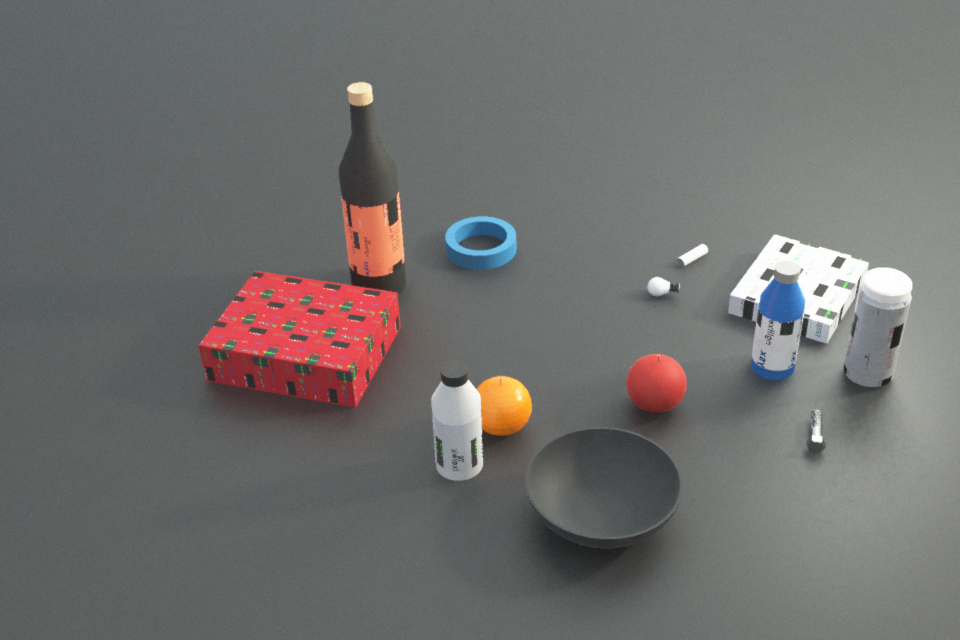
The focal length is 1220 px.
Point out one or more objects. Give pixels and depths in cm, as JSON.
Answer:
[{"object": "bottle", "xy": [779, 323], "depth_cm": 145.6}, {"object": "box", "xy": [301, 338], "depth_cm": 150.8}]

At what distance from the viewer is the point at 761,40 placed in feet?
7.490

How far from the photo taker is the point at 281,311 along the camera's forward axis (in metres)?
1.554

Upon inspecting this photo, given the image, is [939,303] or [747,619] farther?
[939,303]

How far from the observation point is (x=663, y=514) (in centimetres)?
130.8

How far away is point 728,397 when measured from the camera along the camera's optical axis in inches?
58.49

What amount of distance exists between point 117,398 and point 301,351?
24.4 centimetres

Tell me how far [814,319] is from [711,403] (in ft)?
0.633

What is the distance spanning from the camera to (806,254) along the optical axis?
65.66 inches

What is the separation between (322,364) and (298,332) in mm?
74

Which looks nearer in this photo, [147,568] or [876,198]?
[147,568]

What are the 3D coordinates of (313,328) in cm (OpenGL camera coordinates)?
(-20.9, -1.1, -152.3)

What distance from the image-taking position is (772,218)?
5.901 ft

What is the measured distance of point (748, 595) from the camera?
48.94 inches

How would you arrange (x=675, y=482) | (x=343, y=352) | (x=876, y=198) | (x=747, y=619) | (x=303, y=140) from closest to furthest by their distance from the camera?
(x=747, y=619) < (x=675, y=482) < (x=343, y=352) < (x=876, y=198) < (x=303, y=140)

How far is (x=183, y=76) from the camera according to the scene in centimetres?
223.4

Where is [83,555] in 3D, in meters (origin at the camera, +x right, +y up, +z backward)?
(-0.428, -0.254, -1.313)

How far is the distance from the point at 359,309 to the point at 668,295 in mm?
424
